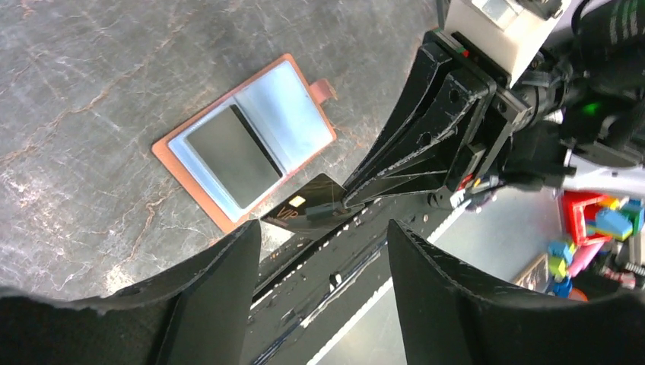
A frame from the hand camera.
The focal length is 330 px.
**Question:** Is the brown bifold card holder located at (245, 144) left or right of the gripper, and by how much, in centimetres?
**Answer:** 7.4 cm to the left.

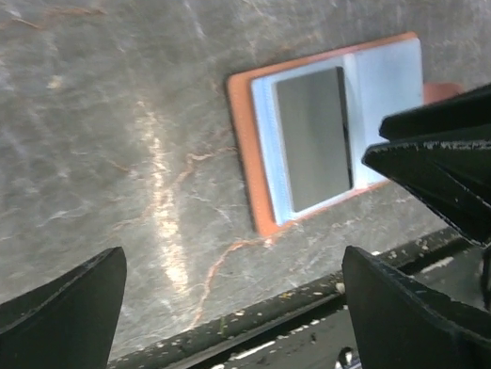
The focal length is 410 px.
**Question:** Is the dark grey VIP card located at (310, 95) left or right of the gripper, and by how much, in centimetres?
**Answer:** 4.7 cm to the right.

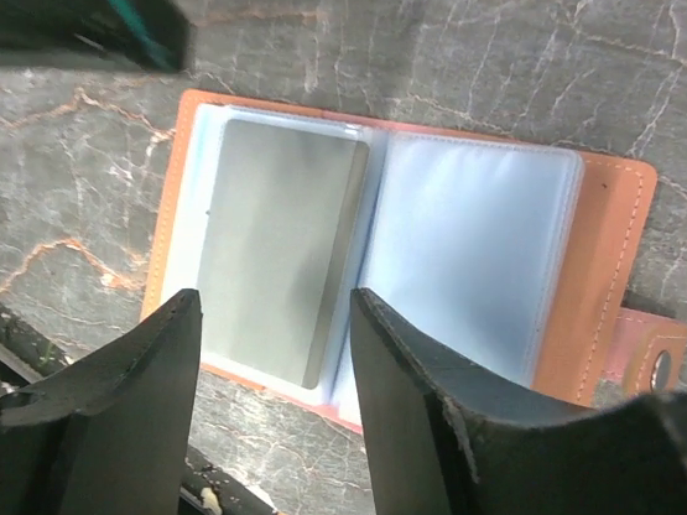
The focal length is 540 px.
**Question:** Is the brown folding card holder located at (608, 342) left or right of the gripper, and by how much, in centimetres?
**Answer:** 9.6 cm to the right.

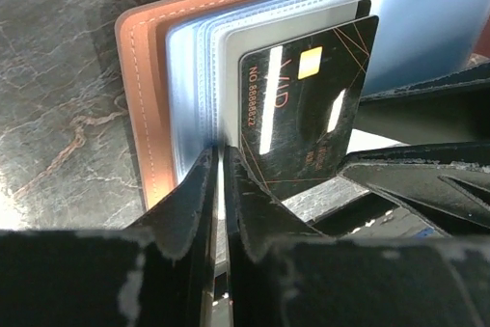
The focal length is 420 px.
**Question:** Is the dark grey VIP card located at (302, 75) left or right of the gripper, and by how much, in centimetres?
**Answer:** 2.8 cm to the right.

